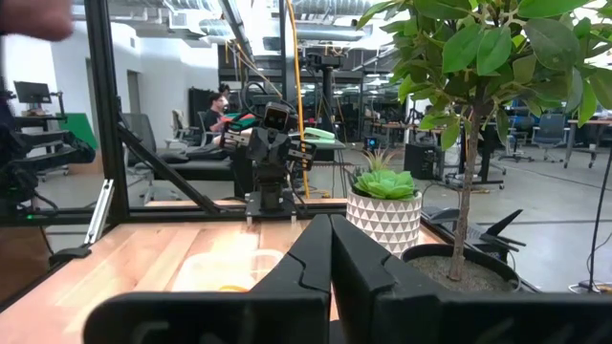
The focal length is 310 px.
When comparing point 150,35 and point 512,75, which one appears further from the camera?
point 150,35

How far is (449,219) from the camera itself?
0.73m

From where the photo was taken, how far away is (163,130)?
5109 mm

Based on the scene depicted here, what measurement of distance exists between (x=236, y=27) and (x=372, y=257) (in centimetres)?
490.3

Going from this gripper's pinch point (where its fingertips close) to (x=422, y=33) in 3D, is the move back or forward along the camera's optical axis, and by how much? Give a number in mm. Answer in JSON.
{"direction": "forward", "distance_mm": 172}

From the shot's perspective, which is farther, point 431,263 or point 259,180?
point 259,180

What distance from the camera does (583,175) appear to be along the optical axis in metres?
5.24

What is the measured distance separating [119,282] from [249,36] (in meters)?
4.83

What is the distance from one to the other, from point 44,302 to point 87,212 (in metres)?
0.37

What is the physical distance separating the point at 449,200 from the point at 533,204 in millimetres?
1057

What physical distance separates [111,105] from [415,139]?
17.438 feet

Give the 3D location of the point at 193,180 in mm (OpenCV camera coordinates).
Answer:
(-431, 21, 1202)

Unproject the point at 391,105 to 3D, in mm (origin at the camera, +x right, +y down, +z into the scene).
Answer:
(1557, -1234, 5501)

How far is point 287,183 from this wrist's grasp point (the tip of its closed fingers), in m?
0.68

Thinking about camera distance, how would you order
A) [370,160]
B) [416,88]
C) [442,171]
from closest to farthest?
[416,88], [370,160], [442,171]

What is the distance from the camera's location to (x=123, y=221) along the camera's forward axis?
2.436ft

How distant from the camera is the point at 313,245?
0.08 m

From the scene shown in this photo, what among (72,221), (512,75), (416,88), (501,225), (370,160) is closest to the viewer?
(512,75)

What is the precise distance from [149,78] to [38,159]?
4840 mm

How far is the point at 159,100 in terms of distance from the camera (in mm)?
5051

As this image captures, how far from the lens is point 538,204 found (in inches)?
148.73

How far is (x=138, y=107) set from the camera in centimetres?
495.6

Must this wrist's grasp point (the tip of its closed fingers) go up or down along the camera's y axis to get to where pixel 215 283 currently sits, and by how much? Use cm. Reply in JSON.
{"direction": "down", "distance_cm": 12.5}

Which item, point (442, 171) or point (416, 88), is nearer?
point (416, 88)

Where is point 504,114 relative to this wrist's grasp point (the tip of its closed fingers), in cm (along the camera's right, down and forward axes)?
(17.7, -7.5, 17.7)

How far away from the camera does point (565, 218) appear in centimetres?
331.1

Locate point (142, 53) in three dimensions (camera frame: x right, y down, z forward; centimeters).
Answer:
(-256.0, -193.2, 485.8)
